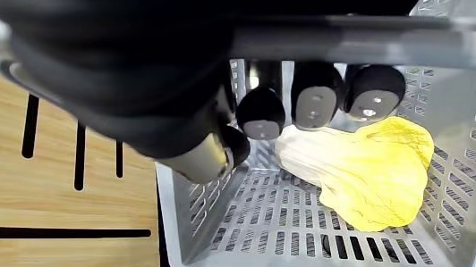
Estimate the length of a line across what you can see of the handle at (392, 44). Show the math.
Real size ≈ 1.1 cm
Edge pixels: (392, 63), (394, 17)
Size in pixels = √((394 − 392)² + (63 − 17)²) = 46 px
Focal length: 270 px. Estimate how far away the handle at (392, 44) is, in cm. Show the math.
Distance from the camera = focal length × real size / size in pixels = 270 × 1.1 / 46 = 6.5 cm
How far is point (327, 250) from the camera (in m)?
0.261
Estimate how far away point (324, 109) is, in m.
0.090
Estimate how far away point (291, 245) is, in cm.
26.5
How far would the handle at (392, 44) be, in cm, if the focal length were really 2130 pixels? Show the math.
Distance from the camera = focal length × real size / size in pixels = 2130 × 1.1 / 46 = 50.9 cm
